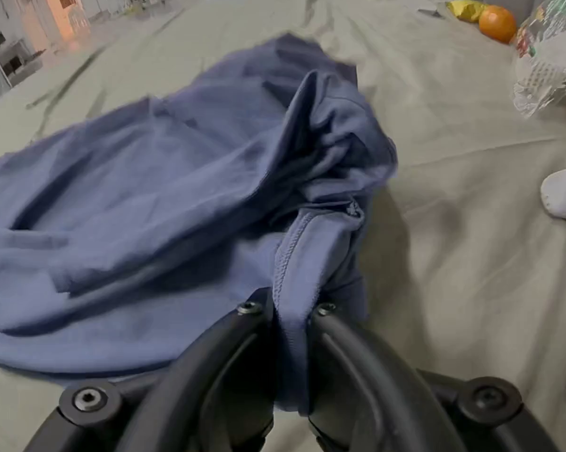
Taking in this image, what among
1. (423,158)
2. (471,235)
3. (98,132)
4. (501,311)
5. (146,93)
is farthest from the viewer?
(146,93)

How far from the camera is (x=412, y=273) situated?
14.4 centimetres

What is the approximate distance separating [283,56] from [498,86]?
25.8 cm

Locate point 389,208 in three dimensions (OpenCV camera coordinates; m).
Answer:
(0.069, -0.010, 0.166)

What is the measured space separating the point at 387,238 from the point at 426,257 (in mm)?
28

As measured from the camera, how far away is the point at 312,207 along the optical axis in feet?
0.434

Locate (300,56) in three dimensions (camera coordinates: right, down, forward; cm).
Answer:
(1.3, -13.3, 18.3)

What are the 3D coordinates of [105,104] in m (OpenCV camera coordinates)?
(-0.255, -0.159, 0.297)

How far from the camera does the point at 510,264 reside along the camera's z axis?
0.131 metres

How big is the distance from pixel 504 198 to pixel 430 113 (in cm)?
10.3

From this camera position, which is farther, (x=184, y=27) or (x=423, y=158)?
(x=184, y=27)

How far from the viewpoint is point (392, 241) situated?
6.11 inches

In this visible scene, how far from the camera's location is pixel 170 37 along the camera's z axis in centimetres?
41.5

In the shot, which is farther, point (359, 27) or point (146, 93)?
point (359, 27)

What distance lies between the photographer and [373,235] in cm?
16.0

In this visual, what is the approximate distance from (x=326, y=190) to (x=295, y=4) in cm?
54.2

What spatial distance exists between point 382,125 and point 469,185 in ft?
0.287

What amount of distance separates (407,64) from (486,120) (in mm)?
120

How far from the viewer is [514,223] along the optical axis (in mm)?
143

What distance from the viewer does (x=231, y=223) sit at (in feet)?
0.459

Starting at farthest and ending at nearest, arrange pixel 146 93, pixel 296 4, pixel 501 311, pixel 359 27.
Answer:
pixel 296 4
pixel 359 27
pixel 146 93
pixel 501 311

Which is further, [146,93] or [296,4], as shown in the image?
[296,4]

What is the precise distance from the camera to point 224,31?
14.96 inches
